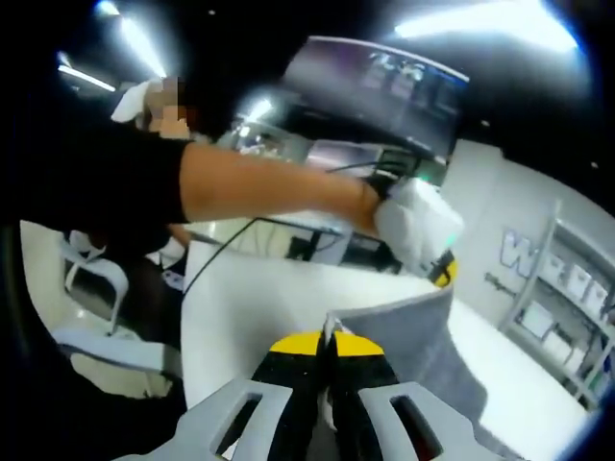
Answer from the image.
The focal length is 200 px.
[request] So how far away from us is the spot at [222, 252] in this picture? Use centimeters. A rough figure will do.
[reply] Depth: 42 cm.
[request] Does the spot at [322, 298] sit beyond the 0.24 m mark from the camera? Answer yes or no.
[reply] Yes
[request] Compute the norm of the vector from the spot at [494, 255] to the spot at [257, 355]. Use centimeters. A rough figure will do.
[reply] ~276 cm
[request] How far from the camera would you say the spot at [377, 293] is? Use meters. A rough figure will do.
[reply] Looks like 0.56 m.
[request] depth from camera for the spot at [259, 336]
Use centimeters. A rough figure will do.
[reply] Roughly 25 cm from the viewpoint.
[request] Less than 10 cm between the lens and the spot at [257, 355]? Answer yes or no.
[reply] No
